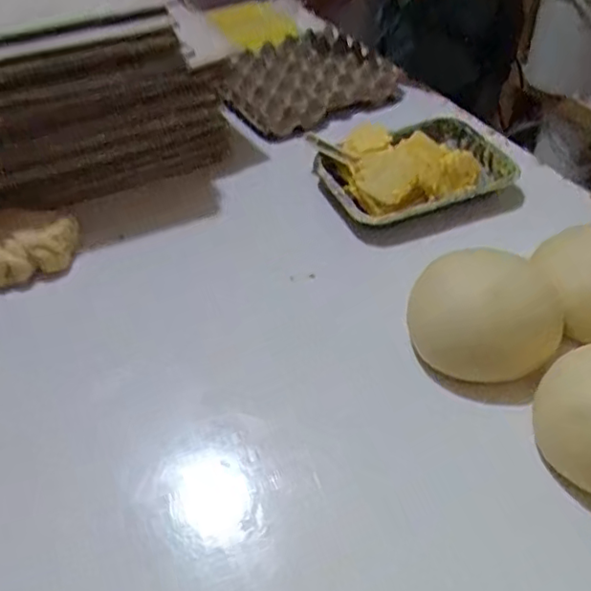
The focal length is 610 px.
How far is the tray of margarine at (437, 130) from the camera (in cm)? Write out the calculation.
Opposite edges: (333, 195), (495, 145)
Physical size: about 24.8 cm
Apparent size = sqrt((495 - 333)^2 + (195 - 145)^2) = 170 px
Distance = focal length * physical size / apparent size = 610 * 24.8 / 170 = 89.0 cm
